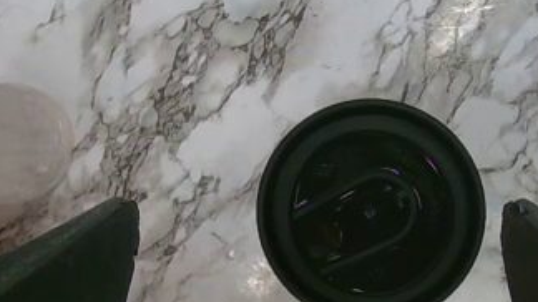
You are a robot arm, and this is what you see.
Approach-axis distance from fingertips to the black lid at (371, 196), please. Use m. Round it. 0.06 m
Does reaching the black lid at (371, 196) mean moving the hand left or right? right
